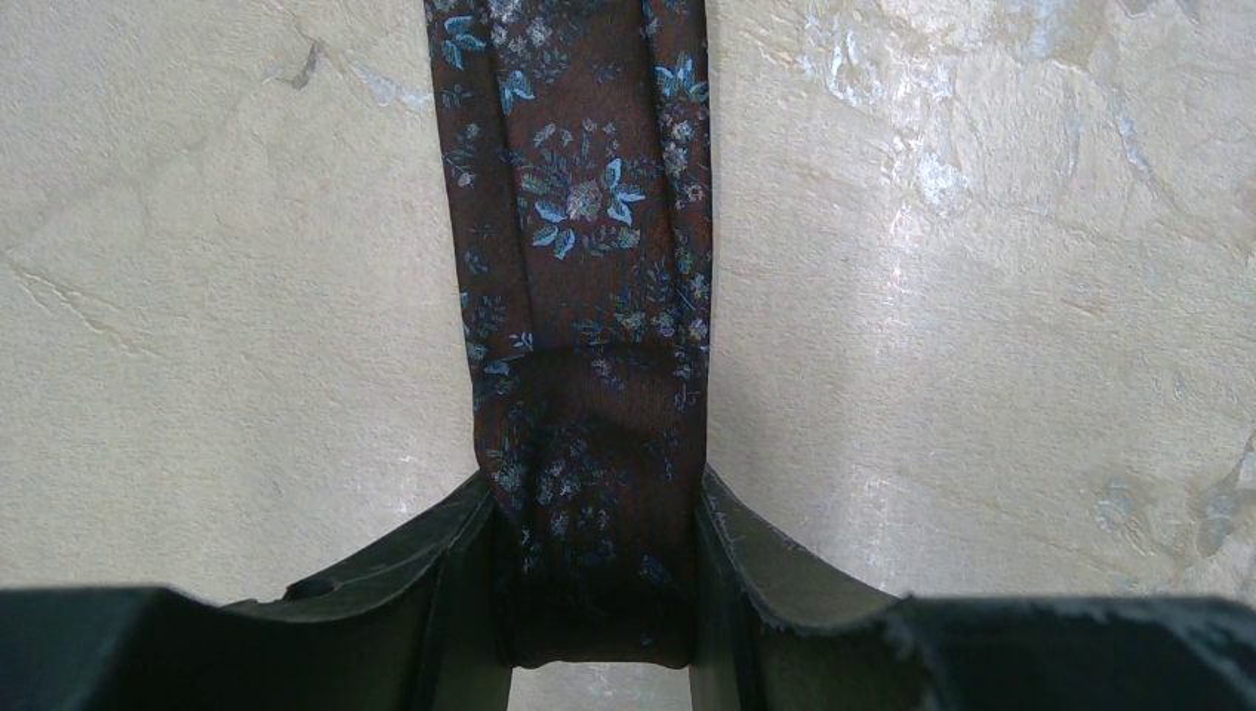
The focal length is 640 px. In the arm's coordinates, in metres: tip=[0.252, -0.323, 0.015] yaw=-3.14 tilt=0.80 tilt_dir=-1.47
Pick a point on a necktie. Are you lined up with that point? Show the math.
Necktie: at (569, 77)
Spot straight below the gripper: (604, 463)
Offset right in the picture ≈ -0.008 m
Offset up in the picture ≈ 0.088 m
Picture right, in the arm's axes = (cos(yaw), sin(yaw)) = (cos(-3.14), sin(-3.14)) = (-1.000, -0.002)
Picture up, in the arm's axes = (-sin(yaw), cos(yaw)) = (0.002, -1.000)
Move = offset right × picture right + offset up × picture up = -0.008 × (-1.000, -0.002) + 0.088 × (0.002, -1.000) = (0.008, -0.088) m
Goal = tip + move = (0.252, -0.323) + (0.008, -0.088) = (0.260, -0.411) m
Length of the move = √(0.008² + (-0.088)²) = 0.088 m
Lined up (within 0.02 m)? 0.088 ≥ 0.02, so no
